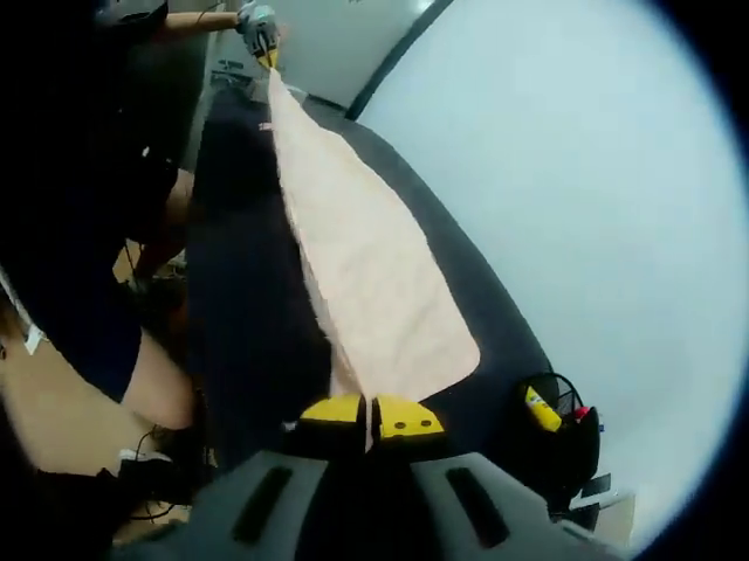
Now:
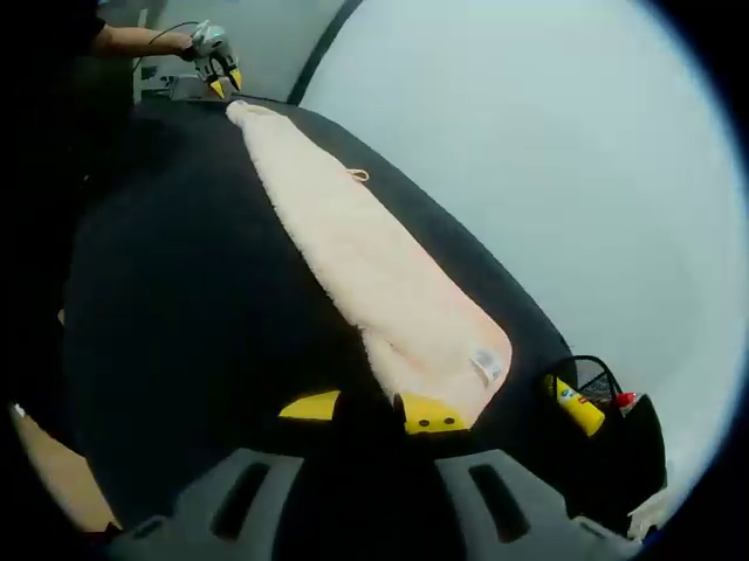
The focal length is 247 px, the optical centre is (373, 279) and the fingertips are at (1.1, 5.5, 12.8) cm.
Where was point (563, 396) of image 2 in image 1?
[531, 401]
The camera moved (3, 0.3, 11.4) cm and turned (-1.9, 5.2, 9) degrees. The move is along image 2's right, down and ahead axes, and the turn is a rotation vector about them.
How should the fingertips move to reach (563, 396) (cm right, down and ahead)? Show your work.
Same point in image 1: (531, 401)
Lens distortion: too large to triangulate
Estimated depth ≈ 19.9 cm
Right of the camera ≈ 22.1 cm
Down from the camera ≈ 13.6 cm
Offset = (right, down, depth) - fingertips = (22.1, 13.6, 19.9) - (1.1, 5.5, 12.8) = (21.0, 8.1, 7.1) cm
If I closed now, would that point be between the fingertips? no
